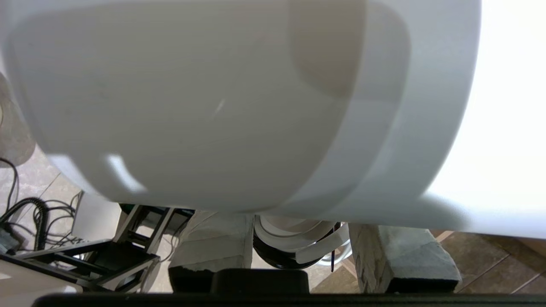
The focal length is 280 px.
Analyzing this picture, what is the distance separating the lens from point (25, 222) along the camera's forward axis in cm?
108.7

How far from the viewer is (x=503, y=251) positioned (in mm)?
743

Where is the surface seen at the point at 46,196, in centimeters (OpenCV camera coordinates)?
(-87.7, 16.5, 107.2)

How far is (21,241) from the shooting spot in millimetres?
1099

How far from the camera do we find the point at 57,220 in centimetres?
107.9

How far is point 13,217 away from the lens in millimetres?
1083

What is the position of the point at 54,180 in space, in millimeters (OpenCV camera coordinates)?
(-837, 103, 1061)

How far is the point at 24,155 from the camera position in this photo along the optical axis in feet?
3.439

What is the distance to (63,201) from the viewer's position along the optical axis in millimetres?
1074

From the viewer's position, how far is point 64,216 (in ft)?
3.533

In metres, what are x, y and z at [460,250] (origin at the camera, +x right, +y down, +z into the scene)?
(0.555, 0.288, 0.816)

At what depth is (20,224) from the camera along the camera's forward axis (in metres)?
1.089

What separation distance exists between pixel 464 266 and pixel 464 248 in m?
0.051
